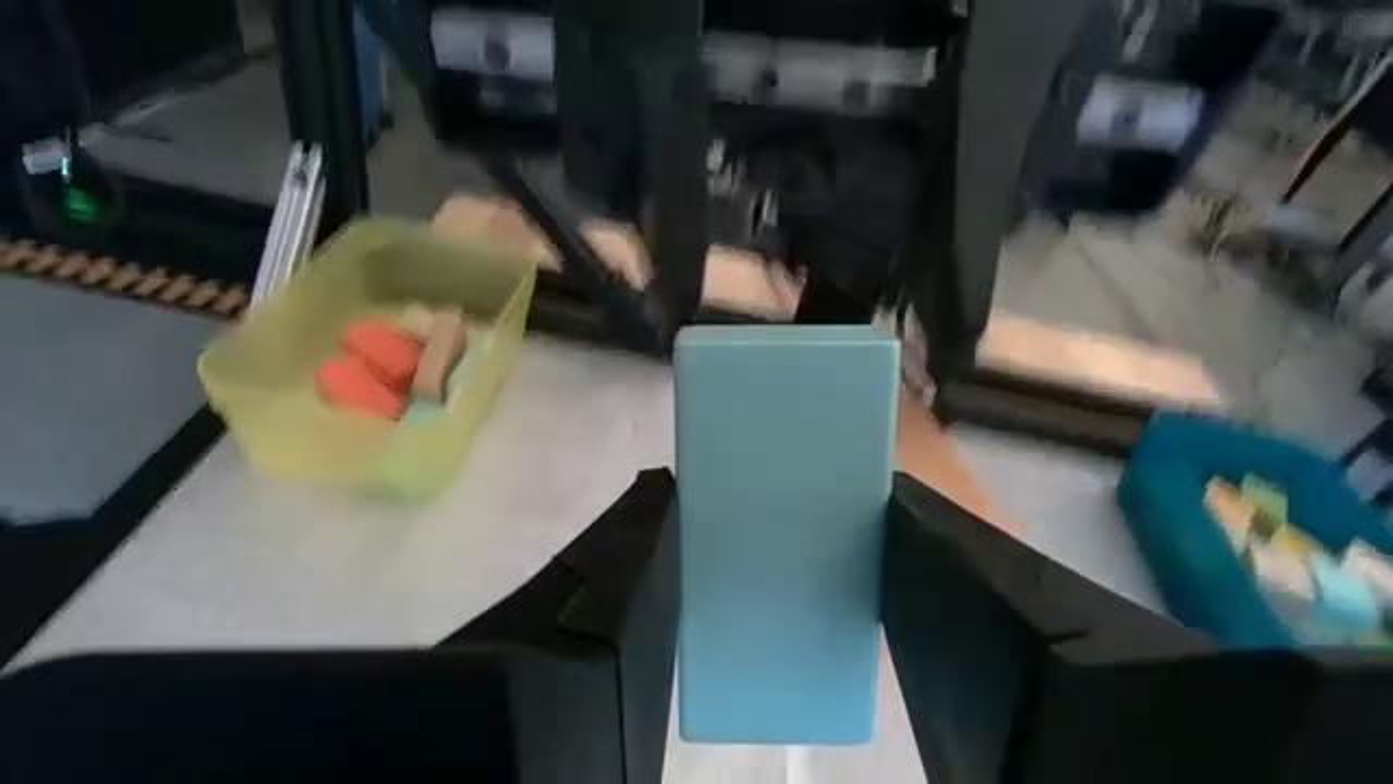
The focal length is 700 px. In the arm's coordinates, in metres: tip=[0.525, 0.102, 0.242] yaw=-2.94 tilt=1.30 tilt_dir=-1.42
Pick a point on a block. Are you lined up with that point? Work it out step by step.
Block: pixel (786, 456)
Spot straight below the gripper: (768, 512)
Gap right in the picture ≈ -0.002 m
Gap up in the picture ≈ -0.004 m
Picture right, in the arm's axes = (cos(yaw), sin(yaw)) = (cos(-2.94), sin(-2.94)) = (-0.980, -0.200)
Picture up, in the arm's axes = (-sin(yaw), cos(yaw)) = (0.200, -0.980)
Move = gap right × picture right + gap up × picture up = -0.002 × (-0.980, -0.200) + (-0.004) × (0.200, -0.980) = (0.001, 0.004) m
New position = tip + move = (0.525, 0.102) + (0.001, 0.004) = (0.526, 0.106) m
Distance to move = √(0.001² + 0.004²) = 0.004 m
Lined up (within 0.02 m)? 0.004 < 0.02, so yes
